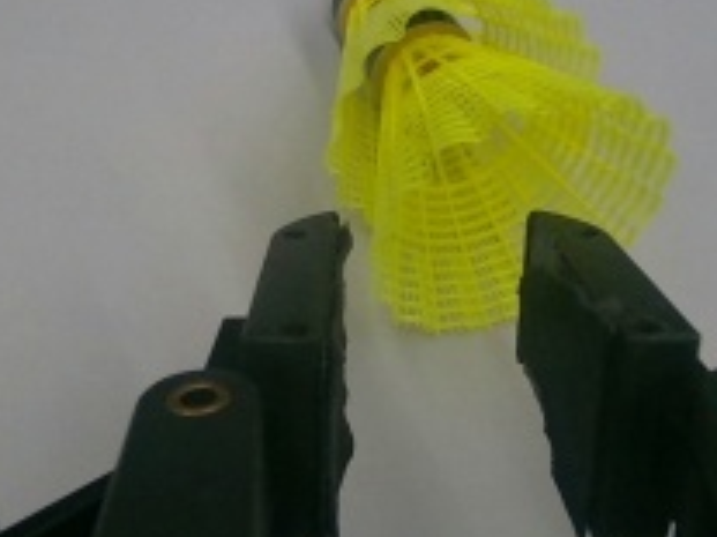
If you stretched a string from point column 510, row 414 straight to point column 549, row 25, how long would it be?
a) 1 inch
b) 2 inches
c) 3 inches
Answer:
c) 3 inches
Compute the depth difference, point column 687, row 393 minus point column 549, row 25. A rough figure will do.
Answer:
-3 inches
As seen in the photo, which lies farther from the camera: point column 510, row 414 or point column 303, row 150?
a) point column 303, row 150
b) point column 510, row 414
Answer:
a) point column 303, row 150
